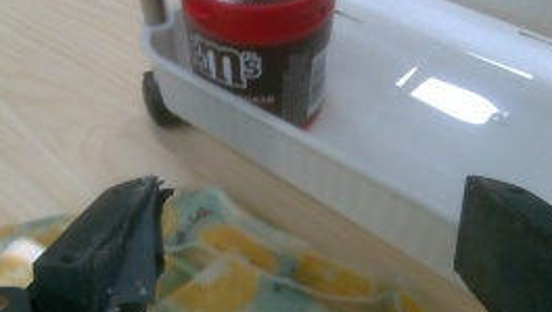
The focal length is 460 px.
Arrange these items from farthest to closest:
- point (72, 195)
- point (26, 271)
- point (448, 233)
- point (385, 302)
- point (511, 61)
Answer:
point (511, 61)
point (72, 195)
point (385, 302)
point (448, 233)
point (26, 271)

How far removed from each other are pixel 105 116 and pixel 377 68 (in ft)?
0.582

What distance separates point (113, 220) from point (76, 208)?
0.601 ft

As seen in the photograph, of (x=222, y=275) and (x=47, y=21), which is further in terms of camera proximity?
(x=47, y=21)

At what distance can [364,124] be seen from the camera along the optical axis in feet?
0.878

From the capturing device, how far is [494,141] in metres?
0.262

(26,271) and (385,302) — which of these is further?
(385,302)

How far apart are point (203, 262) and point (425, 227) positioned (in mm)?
90

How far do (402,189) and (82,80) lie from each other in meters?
0.238

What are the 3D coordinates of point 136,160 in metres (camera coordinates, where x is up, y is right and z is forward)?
(-0.003, -0.082, 0.266)

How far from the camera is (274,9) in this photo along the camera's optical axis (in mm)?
174

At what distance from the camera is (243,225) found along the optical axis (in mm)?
192

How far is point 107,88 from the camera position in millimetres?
306

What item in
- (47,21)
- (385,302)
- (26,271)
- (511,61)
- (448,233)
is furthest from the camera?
(47,21)

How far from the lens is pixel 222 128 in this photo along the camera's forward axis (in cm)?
21.4

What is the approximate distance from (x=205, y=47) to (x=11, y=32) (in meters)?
0.238

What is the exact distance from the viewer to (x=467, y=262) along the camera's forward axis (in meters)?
0.098

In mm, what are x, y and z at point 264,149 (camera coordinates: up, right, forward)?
(3, -5, 204)

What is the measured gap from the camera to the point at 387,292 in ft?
0.630

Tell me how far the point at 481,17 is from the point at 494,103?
0.269 ft

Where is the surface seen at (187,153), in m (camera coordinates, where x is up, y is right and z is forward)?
(0.001, -0.053, 0.270)

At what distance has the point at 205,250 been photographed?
0.620 ft

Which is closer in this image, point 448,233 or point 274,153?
point 448,233
